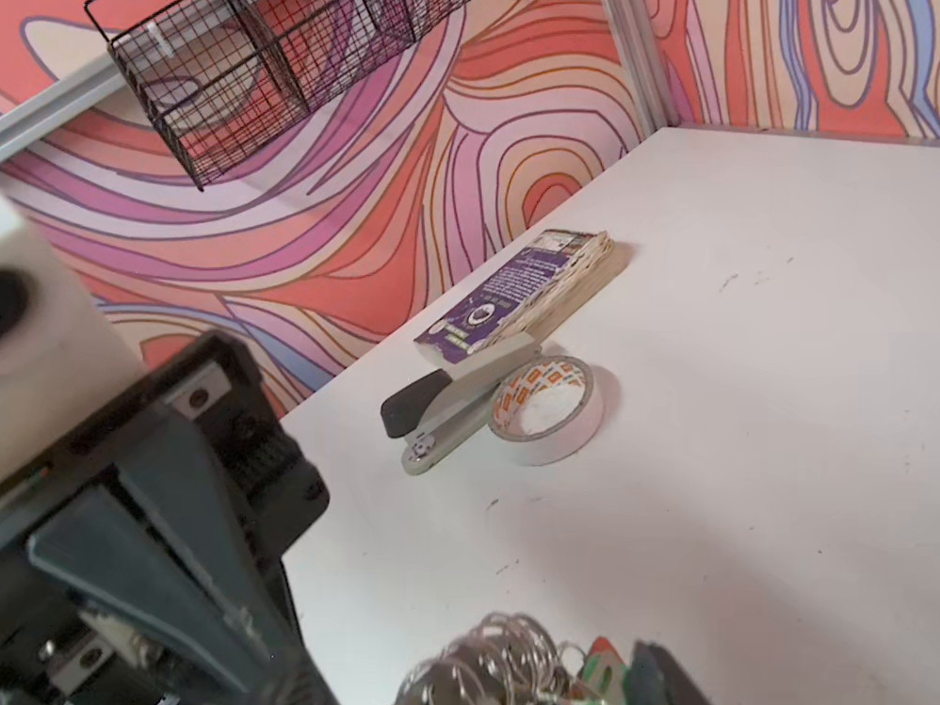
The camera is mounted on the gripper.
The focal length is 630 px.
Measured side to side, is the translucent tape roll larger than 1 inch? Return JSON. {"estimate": true}
